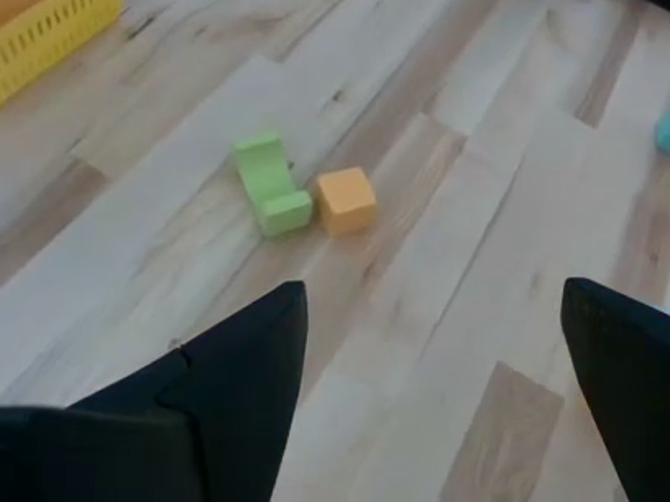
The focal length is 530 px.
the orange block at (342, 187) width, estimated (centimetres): 3.5
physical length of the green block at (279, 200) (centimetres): 6.4
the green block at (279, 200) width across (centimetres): 3.0
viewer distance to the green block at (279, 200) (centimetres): 31.9
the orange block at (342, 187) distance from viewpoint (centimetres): 33.1
